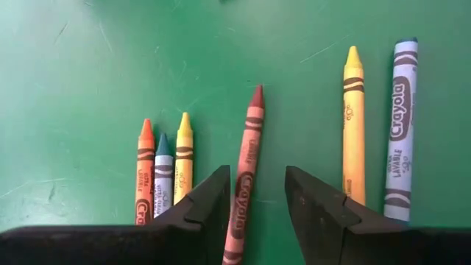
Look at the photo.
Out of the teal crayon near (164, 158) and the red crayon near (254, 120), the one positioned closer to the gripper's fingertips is the red crayon.
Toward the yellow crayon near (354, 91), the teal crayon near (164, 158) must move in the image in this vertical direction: up.
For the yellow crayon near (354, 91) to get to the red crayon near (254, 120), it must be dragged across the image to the left.
